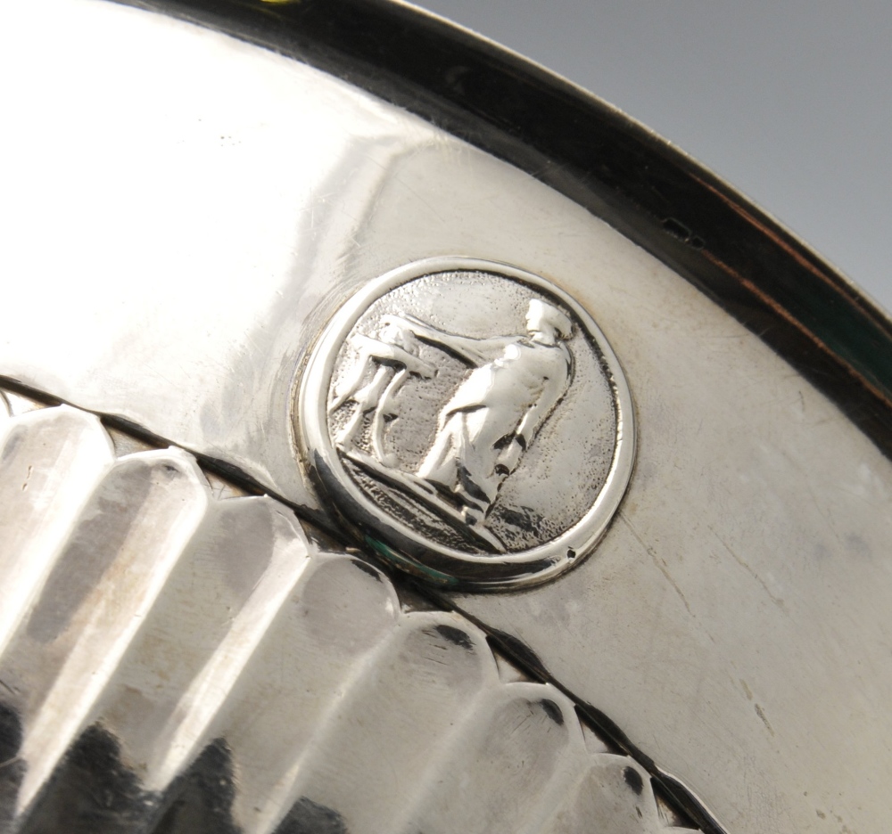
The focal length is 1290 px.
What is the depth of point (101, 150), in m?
0.090
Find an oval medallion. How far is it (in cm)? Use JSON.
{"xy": [469, 423], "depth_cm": 8.6}
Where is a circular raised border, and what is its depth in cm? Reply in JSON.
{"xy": [402, 534], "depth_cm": 8.4}
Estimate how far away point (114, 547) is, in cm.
8.3
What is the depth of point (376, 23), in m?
0.098
